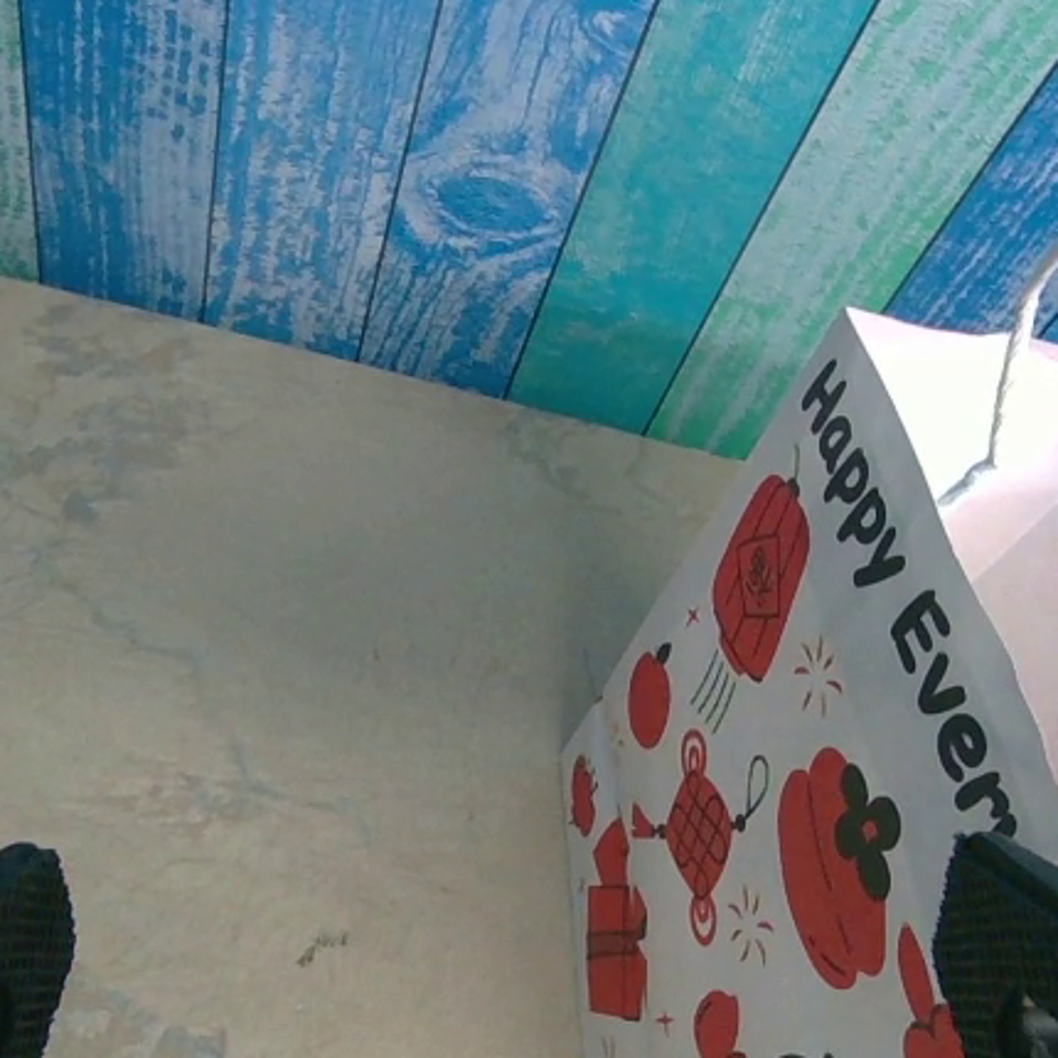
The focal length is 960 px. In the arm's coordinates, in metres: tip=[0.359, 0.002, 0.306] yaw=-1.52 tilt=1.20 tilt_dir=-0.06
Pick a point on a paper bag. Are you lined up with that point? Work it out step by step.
Paper bag: at (788, 778)
Where the gripper would land, going straight down: below the image
Offset right in the image ≈ 0.112 m
Offset up in the image ≈ 0.085 m
Image right, in the arm's axes = (cos(yaw), sin(yaw)) = (cos(-1.52), sin(-1.52)) = (0.051, -0.999)
Image up, in the arm's axes = (-sin(yaw), cos(yaw)) = (0.999, 0.051)
Move = offset right × image right + offset up × image up = 0.112 × (0.051, -0.999) + 0.085 × (0.999, 0.051) = (0.091, -0.108) m
New position = tip + move = (0.359, 0.002) + (0.091, -0.108) = (0.450, -0.106) m
Distance to move = √(0.091² + (-0.108)²) = 0.141 m
Lined up (within 0.02 m)? 0.141 ≥ 0.02, so no
